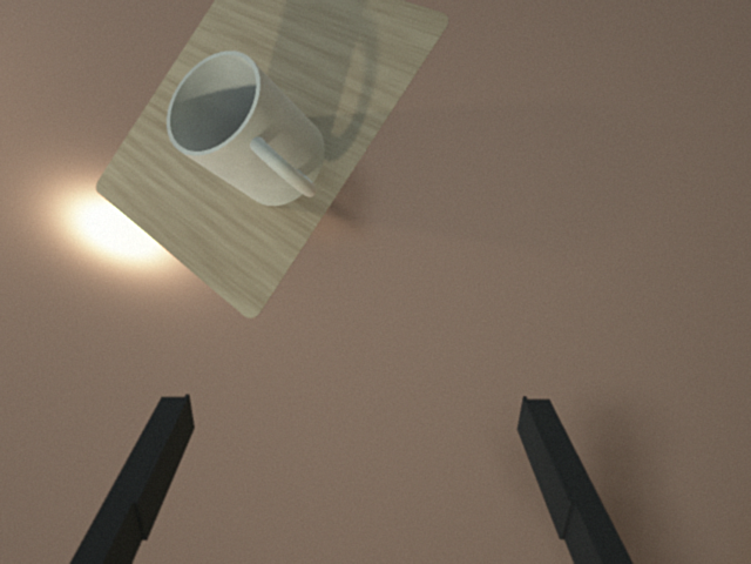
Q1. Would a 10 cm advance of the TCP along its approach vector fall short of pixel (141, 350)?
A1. Yes

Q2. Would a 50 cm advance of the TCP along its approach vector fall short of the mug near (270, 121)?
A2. No

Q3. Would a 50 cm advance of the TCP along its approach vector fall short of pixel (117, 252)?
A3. No

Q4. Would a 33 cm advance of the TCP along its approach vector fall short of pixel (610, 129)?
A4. No

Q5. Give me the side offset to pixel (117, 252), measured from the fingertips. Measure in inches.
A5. 8.8 in left

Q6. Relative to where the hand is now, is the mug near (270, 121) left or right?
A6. Left

